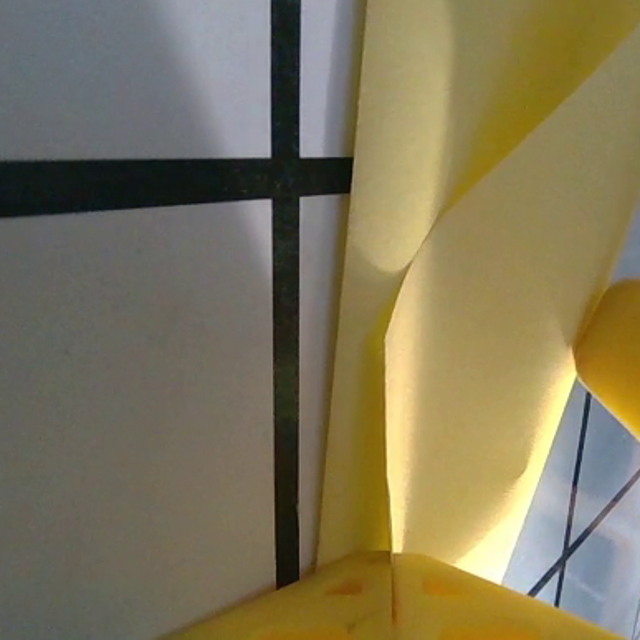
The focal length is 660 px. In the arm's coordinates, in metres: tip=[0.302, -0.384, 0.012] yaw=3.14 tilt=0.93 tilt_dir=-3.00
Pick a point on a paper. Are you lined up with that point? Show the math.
Paper: pixel (523, 68)
Where the gripper would land if it went straight down: (363, 573)
Error right in the image ≈ 0.031 m
Error up in the image ≈ 0.070 m
Image right, in the arm's axes = (cos(yaw), sin(yaw)) = (cos(3.14), sin(3.14)) = (-1.000, 0.002)
Image up, in the arm's axes = (-sin(yaw), cos(yaw)) = (-0.002, -1.000)
Move = error right × image right + error up × image up = 0.031 × (-1.000, 0.002) + 0.070 × (-0.002, -1.000) = (-0.031, -0.070) m
New position = tip + move = (0.302, -0.384) + (-0.031, -0.070) = (0.271, -0.454) m
Length of the move = √((-0.031)² + (-0.070)²) = 0.077 m
Lined up (within 0.02 m)? 0.077 ≥ 0.02, so no
